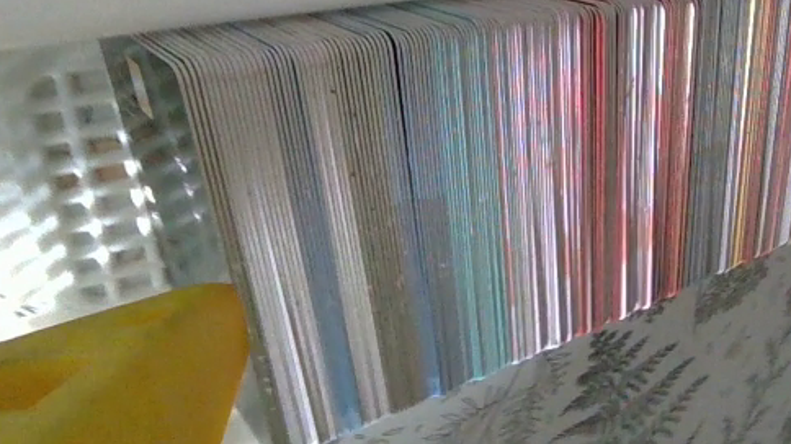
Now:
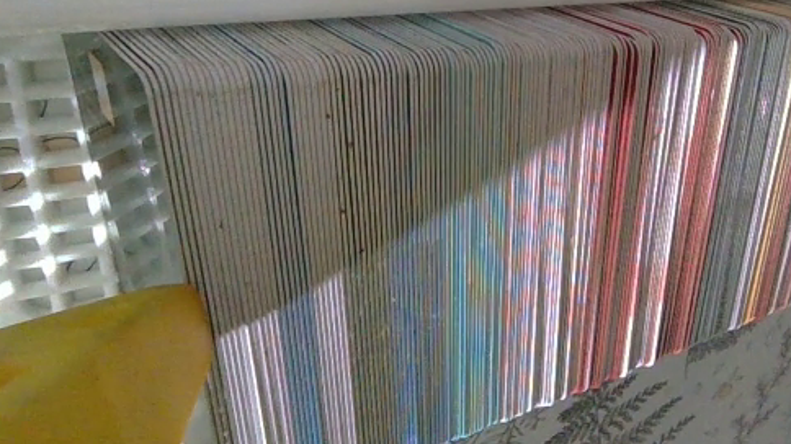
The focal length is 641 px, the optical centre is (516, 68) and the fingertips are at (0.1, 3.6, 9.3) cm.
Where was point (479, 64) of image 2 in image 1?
[462, 39]
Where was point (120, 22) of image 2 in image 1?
[150, 24]
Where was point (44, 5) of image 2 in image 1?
[84, 15]
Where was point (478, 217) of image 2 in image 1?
[474, 175]
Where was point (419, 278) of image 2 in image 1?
[426, 231]
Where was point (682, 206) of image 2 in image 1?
[660, 157]
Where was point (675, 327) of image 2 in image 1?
[667, 271]
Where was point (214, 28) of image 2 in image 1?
[230, 26]
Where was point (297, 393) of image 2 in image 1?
[327, 339]
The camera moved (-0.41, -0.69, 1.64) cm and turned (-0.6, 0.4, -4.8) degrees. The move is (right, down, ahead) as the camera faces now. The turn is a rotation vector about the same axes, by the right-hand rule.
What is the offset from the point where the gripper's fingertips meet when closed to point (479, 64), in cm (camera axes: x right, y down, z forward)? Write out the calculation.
Match in image 1: (462, 39)
Lens distortion: small
With the camera's turn undone = (462, 39) rotated by (0.6, -0.4, 4.8) degrees = (460, 28)
Parallax in y = 28 - 64 = -36 px
Pixels from centre = 28 - 68 = -40 px
Depth = (focal length * move down - pixels from centre * move ahead) / parallax = (641 * (-0.69) - (-40) * 1.64) / (-36) = (-442.29 - (-65.6)) / (-36) = -376.69 / (-36) = 10.5 cm
Right of the camera = (x - centre x) * depth / focal length = (479 - 516) * 10.5 / 641 = -0.6 cm
Down from the camera = (y - centre y) * depth / focal length = (64 - 68) * 10.5 / 641 = -0.1 cm
Offset = (right, down, depth) - fingertips = (-0.6, -0.1, 10.5) - (0.1, 3.6, 9.3) = (-0.7, -3.7, 1.2) cm
Would the fingertips close on that exact spot? no
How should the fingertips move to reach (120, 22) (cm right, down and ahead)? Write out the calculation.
Match in image 1: (150, 24)
Lens distortion: small
With the camera's turn undone = (150, 24) rotated by (0.6, -0.4, 4.8) degrees = (149, -14)
Parallax in y = -14 - 22 = -36 px
Pixels from centre = -14 - 68 = -82 px
Depth = (focal length * move down - pixels from centre * move ahead) / parallax = (641 * (-0.69) - (-82) * 1.64) / (-36) = (-442.29 - (-134.48)) / (-36) = -307.81 / (-36) = 8.6 cm
Right of the camera = (x - centre x) * depth / focal length = (120 - 516) * 8.6 / 641 = -5.3 cm
Down from the camera = (y - centre y) * depth / focal length = (22 - 68) * 8.6 / 641 = -0.6 cm
Offset = (right, down, depth) - fingertips = (-5.3, -0.6, 8.6) - (0.1, 3.6, 9.3) = (-5.4, -4.2, -0.7) cm
Would the fingertips close on that exact spot? no
